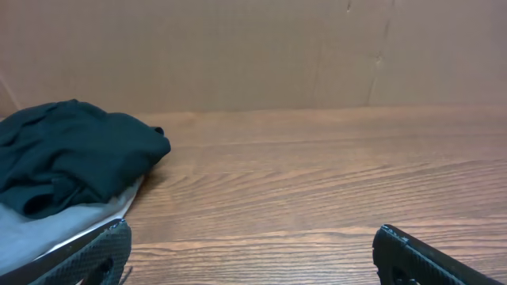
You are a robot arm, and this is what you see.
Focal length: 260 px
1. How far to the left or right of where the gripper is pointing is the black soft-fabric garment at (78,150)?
7.4 in left
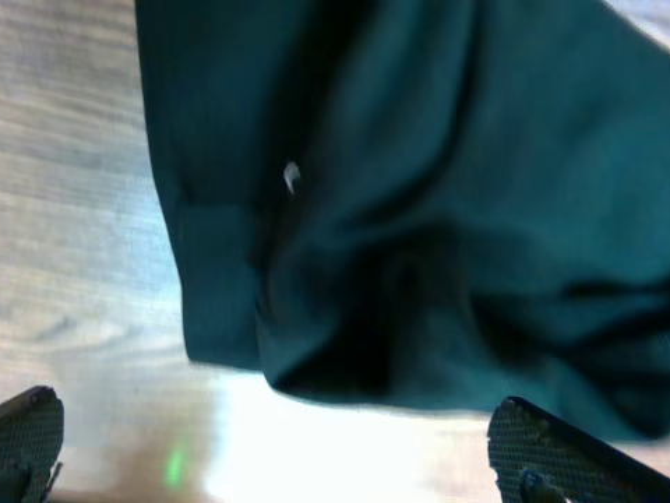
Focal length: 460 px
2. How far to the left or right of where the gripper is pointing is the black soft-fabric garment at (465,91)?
1.7 in right
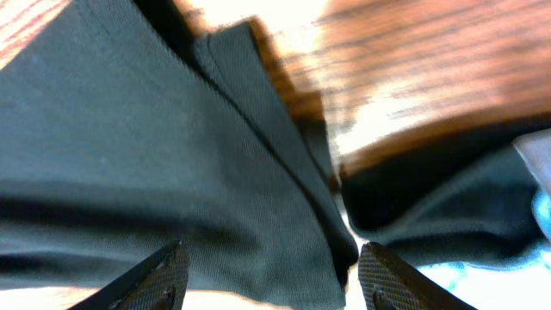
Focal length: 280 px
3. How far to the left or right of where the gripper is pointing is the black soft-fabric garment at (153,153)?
2.2 in left
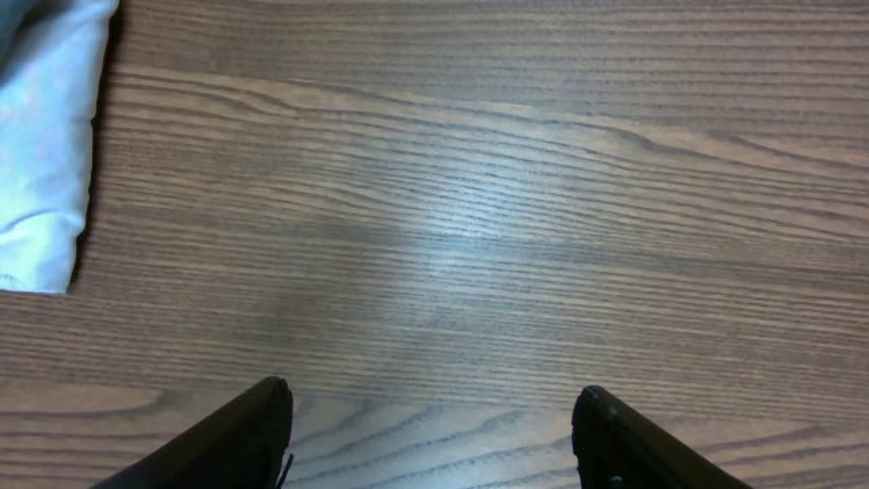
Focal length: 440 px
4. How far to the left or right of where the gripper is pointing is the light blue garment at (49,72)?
6.3 in left
